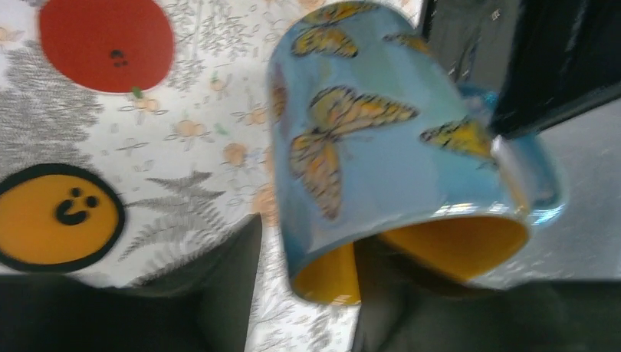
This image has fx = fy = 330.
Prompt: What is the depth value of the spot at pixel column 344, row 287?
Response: 13.4 cm.

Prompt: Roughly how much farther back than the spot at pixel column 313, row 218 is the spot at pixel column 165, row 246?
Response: 17.1 cm.

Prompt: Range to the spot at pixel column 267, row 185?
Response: 29.4 cm.

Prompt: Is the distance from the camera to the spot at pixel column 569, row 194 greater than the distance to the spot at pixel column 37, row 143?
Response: Yes.

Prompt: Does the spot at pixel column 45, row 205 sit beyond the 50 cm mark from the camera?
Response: No.

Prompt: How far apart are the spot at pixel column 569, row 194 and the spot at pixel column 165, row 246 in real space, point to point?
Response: 51.4 cm.

